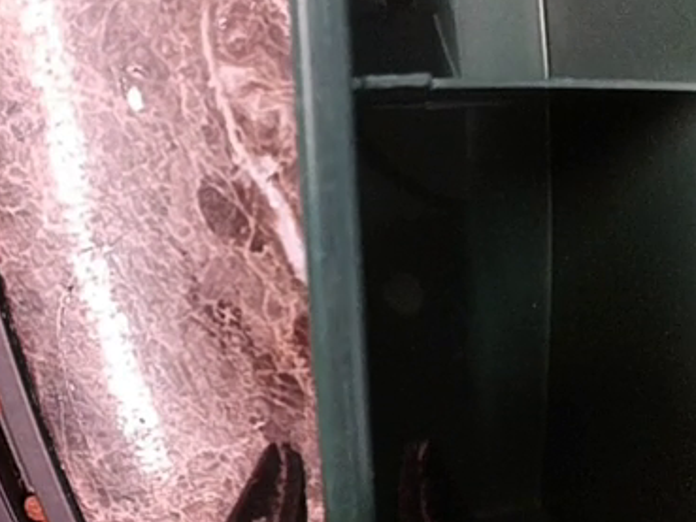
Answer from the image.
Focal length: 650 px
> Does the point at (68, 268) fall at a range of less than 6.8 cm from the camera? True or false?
false
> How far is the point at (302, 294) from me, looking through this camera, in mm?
147 mm
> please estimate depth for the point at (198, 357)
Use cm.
14.7 cm
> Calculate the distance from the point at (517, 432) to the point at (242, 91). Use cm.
10.5 cm
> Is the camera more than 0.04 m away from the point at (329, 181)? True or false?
true
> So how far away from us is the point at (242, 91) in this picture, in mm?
136 mm
